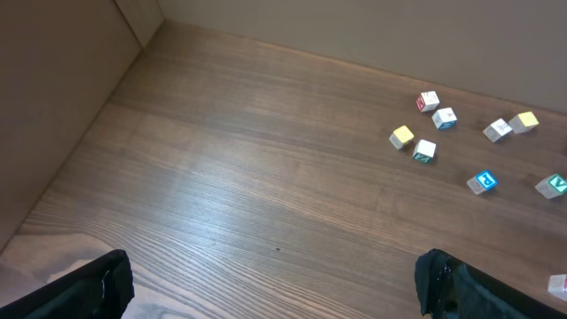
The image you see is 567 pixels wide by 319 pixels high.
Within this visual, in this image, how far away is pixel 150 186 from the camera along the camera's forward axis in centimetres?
59.4

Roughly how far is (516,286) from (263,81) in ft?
2.028

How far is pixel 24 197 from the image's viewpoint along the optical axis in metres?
0.557

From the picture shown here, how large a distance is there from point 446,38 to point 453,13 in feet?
0.182

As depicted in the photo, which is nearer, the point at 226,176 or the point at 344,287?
the point at 344,287

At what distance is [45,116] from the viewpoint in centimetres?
54.9

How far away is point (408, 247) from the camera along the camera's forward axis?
1.745 feet

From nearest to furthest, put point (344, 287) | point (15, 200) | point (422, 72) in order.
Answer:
point (344, 287), point (15, 200), point (422, 72)

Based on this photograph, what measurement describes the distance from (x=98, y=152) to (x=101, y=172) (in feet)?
0.169

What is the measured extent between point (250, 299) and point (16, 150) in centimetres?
48.2

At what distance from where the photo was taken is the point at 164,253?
0.537 metres

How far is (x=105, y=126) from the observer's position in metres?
0.657

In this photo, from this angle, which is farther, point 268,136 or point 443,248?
point 268,136

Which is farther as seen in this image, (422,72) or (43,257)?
(422,72)

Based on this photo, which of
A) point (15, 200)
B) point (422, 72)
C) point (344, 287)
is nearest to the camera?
point (344, 287)

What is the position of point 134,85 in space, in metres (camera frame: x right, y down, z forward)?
(-0.353, -0.176, 0.707)

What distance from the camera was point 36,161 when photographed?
55.8 centimetres

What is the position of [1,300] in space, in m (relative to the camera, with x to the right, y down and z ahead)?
(-0.488, 0.244, 0.513)

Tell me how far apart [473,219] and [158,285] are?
1.885 ft

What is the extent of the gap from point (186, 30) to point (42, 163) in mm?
454

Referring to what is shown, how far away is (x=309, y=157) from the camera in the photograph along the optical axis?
0.612 meters

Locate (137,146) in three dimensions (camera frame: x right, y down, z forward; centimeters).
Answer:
(-31.0, -2.8, 63.4)

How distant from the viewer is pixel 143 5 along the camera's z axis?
713 millimetres
